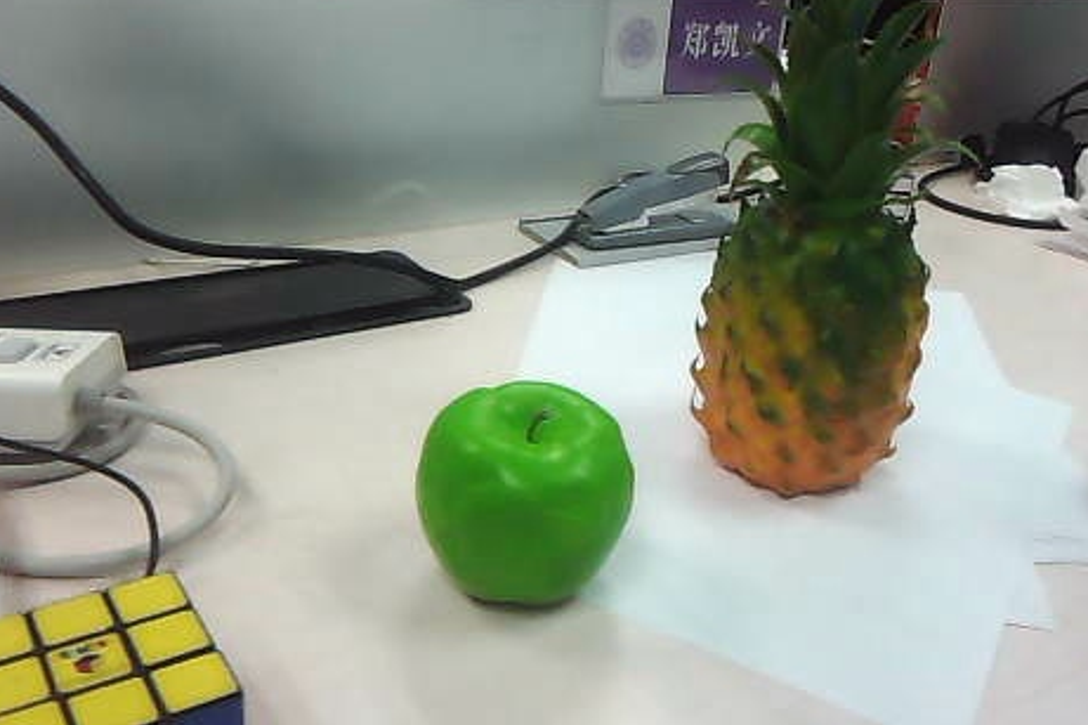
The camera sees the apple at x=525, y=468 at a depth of 36.1 centimetres.
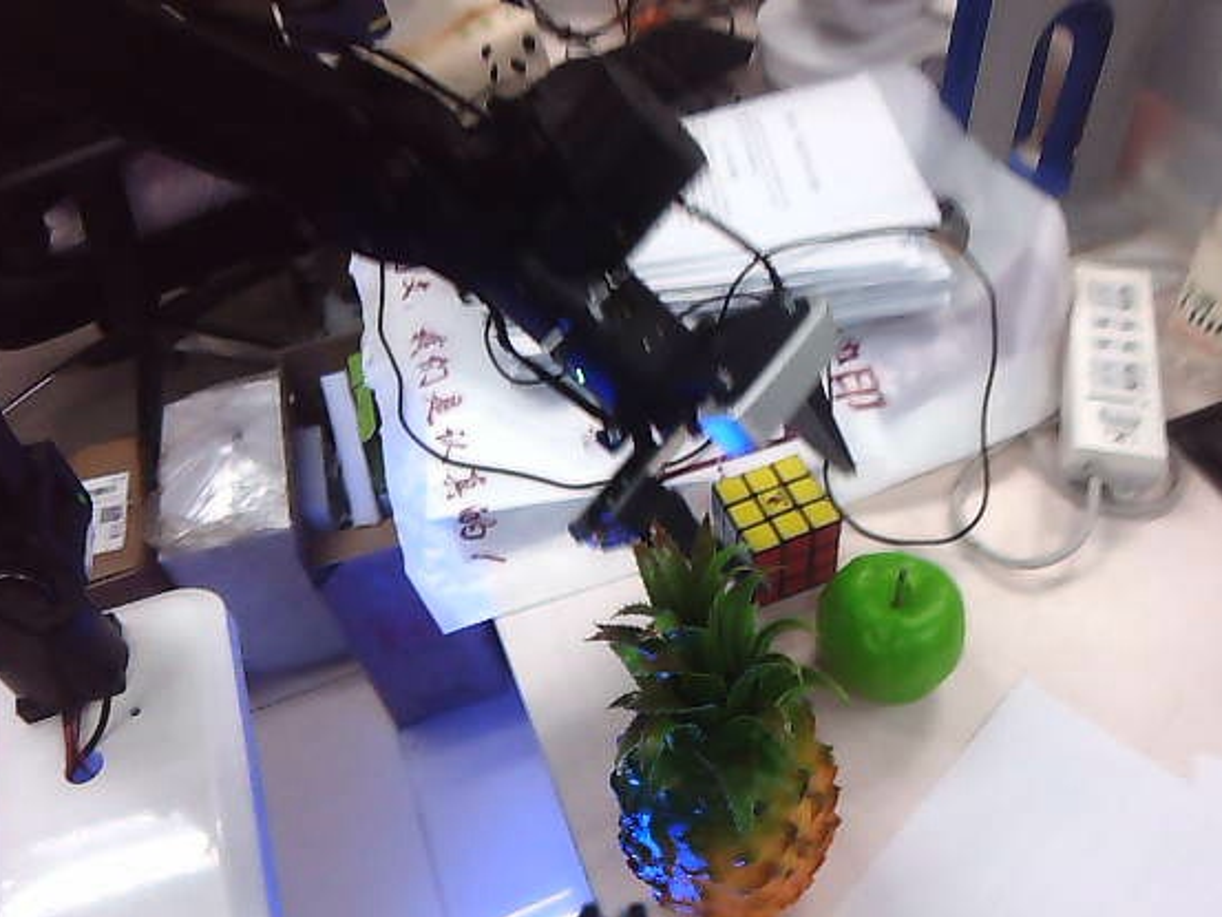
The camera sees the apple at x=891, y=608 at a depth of 52.1 centimetres.
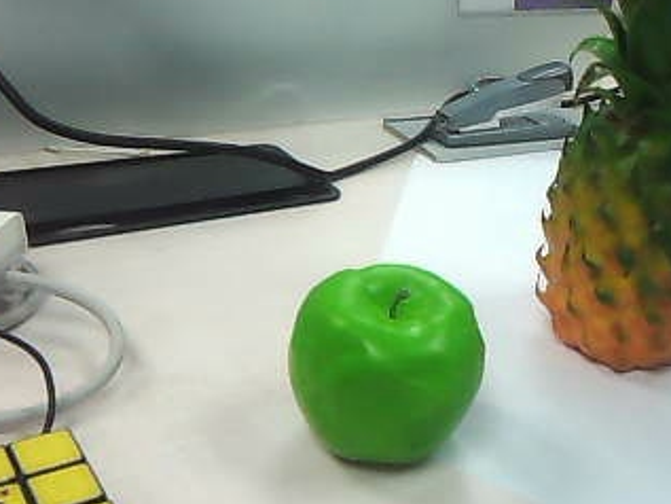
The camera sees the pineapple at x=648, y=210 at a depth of 42.9 centimetres.
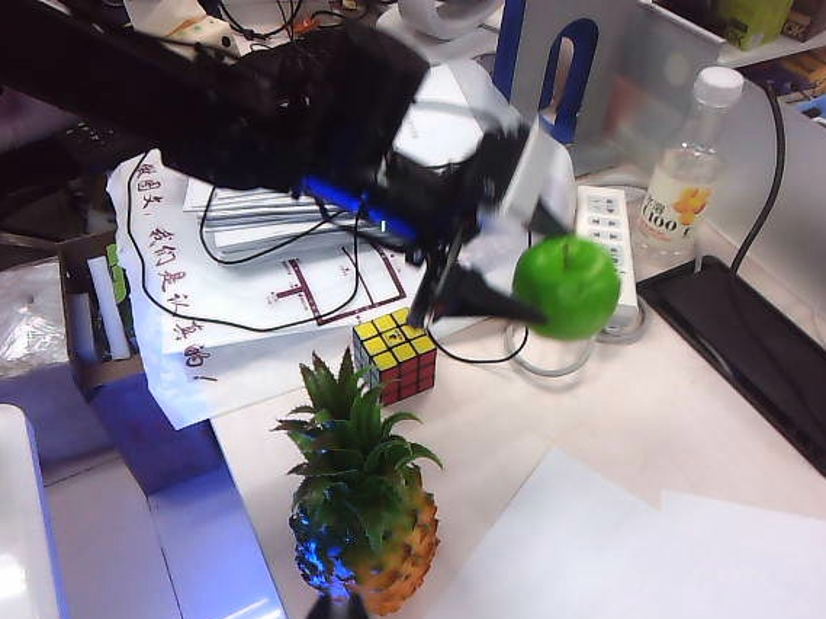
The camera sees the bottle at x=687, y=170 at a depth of 65.1 centimetres.
